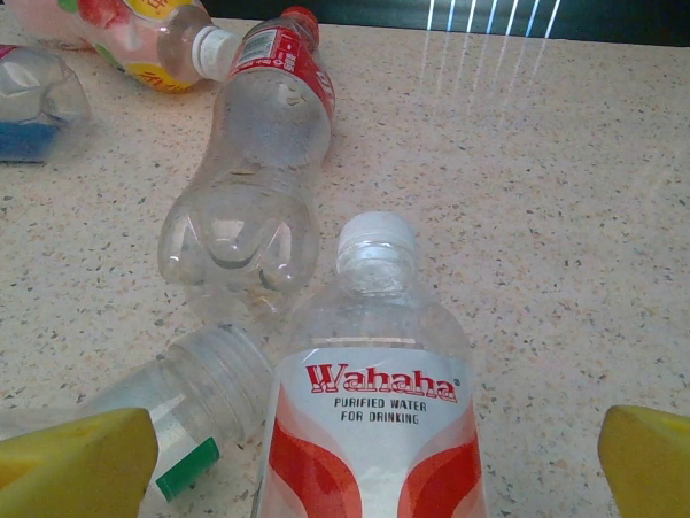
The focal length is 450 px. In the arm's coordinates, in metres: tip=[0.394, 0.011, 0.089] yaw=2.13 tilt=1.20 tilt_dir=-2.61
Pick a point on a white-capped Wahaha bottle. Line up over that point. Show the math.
White-capped Wahaha bottle: at (373, 432)
Where the gripper would land: (371, 456)
Gap right in the image ≈ 0.000 m
Gap up in the image ≈ 0.006 m
Image right, in the arm's axes = (cos(yaw), sin(yaw)) = (cos(2.13), sin(2.13)) = (-0.531, 0.848)
Image up, in the arm's axes = (-sin(yaw), cos(yaw)) = (-0.848, -0.531)
Move = gap right × image right + gap up × image up = 0.000 × (-0.531, 0.848) + 0.006 × (-0.848, -0.531) = (-0.005, -0.003) m
Target = tip + move = (0.394, 0.011) + (-0.005, -0.003) = (0.389, 0.008) m
Length of the move = √((-0.005)² + (-0.003)²) = 0.006 m
Lined up already (within 0.02 m)? 0.006 < 0.02, so yes
